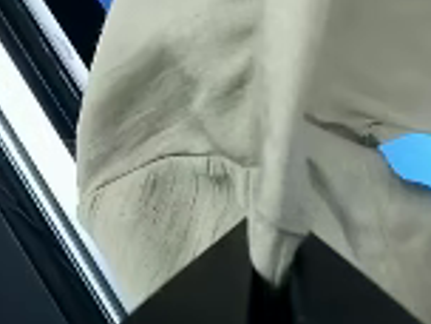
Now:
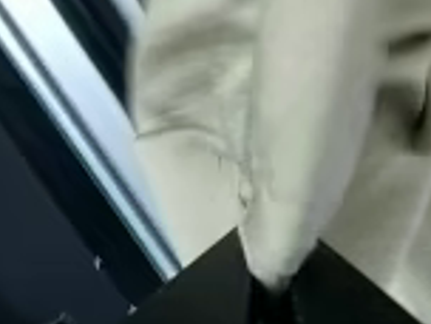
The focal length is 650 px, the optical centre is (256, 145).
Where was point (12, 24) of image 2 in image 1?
[31, 159]
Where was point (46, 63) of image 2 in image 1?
[56, 191]
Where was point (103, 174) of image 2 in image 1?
[98, 286]
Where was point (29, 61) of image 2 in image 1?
[42, 189]
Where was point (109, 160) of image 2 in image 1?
[104, 273]
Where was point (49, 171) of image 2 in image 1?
[51, 283]
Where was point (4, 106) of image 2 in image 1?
[17, 227]
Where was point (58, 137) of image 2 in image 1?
[61, 254]
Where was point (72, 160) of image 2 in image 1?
[72, 274]
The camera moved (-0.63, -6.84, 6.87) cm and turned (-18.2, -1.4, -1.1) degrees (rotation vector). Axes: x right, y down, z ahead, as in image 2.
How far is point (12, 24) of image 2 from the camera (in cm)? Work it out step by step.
Match in image 1: (31, 159)
Lens distortion: small
Without the rotation = (31, 159) rotated by (18.2, 1.4, 1.1) degrees = (41, -57)
Disparity in y = -57 − 24 = -81 px
Pixels from centre = -57 − 145 = -202 px
Depth = (focal length × move down − pixels from centre × move ahead) / disparity = (650 × (-6.84) − (-202) × 6.87) / (-81) = (-4446 − (-1387.74)) / (-81) = -3058.26 / (-81) = 37.8 cm
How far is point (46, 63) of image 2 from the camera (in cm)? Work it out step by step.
Match in image 1: (56, 191)
Lens distortion: small
Without the rotation = (56, 191) rotated by (18.2, 1.4, 1.1) degrees = (69, -22)
Disparity in y = -22 − 63 = -85 px
Pixels from centre = -22 − 145 = -167 px
Depth = (focal length × move down − pixels from centre × move ahead) / disparity = (650 × (-6.84) − (-167) × 6.87) / (-85) = (-4446 − (-1147.29)) / (-85) = -3298.71 / (-85) = 38.8 cm
